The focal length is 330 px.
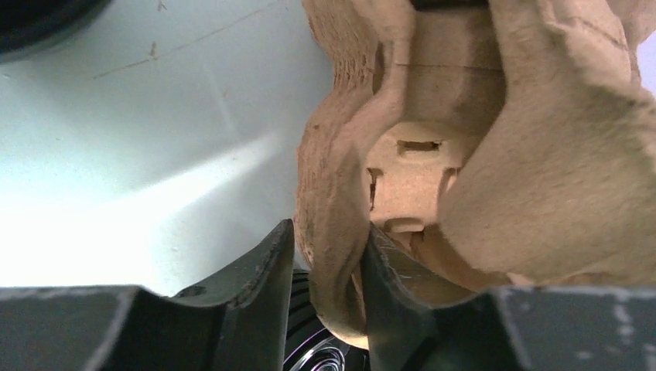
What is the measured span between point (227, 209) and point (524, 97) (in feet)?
0.48

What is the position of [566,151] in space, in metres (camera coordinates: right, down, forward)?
(0.059, -0.009, 0.083)

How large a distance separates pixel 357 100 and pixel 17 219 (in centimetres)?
14.5

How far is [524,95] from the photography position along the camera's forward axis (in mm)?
85

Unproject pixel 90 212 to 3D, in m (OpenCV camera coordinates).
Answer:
(-0.107, 0.011, 0.147)

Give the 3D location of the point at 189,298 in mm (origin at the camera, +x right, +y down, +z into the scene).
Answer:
(-28, 22, 65)

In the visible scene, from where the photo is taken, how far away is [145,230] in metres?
0.16

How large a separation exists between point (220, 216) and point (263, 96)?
0.07 metres

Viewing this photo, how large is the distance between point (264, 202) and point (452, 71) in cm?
12.5

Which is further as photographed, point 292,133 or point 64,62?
point 292,133

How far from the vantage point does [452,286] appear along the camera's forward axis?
76 millimetres

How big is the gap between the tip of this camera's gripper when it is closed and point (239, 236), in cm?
6.2

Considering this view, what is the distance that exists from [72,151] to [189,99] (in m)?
0.05

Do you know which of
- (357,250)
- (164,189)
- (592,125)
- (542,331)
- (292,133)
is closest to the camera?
(542,331)

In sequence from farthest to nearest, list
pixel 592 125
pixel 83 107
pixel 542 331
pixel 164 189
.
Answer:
1. pixel 164 189
2. pixel 83 107
3. pixel 592 125
4. pixel 542 331

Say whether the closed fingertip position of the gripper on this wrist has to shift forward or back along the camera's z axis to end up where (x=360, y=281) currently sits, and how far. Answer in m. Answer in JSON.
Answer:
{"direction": "back", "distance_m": 0.020}

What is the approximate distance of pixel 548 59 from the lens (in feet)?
0.26

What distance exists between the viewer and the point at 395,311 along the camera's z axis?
0.07 m

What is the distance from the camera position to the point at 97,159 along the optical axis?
14.5 centimetres

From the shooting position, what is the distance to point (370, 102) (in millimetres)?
103

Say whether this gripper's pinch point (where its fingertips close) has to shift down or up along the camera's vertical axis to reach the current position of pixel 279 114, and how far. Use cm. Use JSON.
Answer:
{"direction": "up", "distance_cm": 5.8}

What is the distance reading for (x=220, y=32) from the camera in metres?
0.16

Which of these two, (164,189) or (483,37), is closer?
(483,37)

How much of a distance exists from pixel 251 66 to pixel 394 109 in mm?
101

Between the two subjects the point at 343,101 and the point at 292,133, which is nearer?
the point at 343,101

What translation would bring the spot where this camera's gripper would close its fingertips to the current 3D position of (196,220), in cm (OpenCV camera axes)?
(-6.7, 0.0, 2.3)

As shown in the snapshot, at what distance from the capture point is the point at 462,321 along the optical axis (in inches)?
1.72
